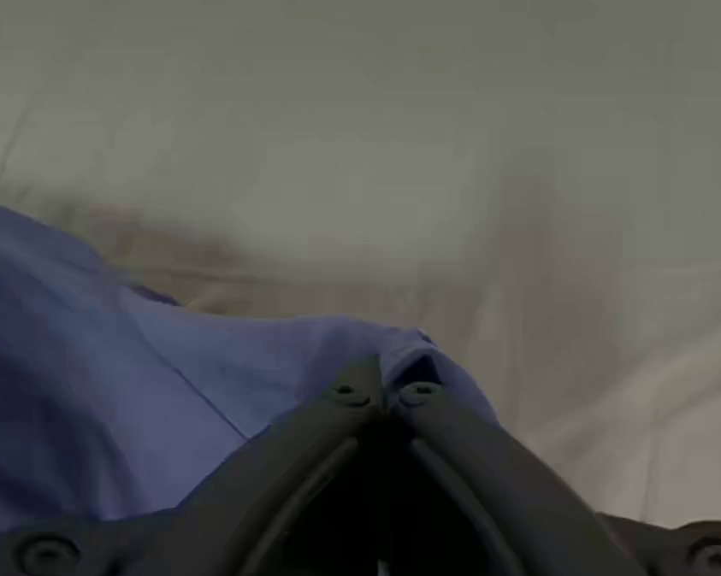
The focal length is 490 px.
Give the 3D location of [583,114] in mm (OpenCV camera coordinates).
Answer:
(194, -142, 371)

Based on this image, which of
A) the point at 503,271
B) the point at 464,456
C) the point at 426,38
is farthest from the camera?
the point at 426,38

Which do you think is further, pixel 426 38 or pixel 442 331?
pixel 426 38

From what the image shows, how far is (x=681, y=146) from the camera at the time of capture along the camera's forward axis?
0.34 metres

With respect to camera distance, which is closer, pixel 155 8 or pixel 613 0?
pixel 613 0

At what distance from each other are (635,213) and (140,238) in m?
0.38

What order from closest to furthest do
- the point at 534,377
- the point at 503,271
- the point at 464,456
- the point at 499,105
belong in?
the point at 464,456 → the point at 534,377 → the point at 503,271 → the point at 499,105

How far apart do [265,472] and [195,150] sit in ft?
1.22

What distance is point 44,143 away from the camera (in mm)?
418

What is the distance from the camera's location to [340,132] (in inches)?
15.23

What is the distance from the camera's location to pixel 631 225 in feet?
1.07

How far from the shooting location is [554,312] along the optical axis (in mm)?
310

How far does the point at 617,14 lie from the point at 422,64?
0.801 feet

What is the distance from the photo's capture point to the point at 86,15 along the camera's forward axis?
1.694 ft

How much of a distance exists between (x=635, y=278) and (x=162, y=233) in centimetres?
35.4

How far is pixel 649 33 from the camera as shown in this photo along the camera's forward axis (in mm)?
406

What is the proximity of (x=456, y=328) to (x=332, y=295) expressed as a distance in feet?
0.28

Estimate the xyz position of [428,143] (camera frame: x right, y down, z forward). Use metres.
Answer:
(0.055, -0.115, 0.374)

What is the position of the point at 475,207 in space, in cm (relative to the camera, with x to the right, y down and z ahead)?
(8.4, -5.8, 34.8)

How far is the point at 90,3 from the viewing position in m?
0.53

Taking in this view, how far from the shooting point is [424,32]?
1.418 feet

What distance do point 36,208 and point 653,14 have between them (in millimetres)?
679

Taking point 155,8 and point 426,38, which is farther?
point 155,8
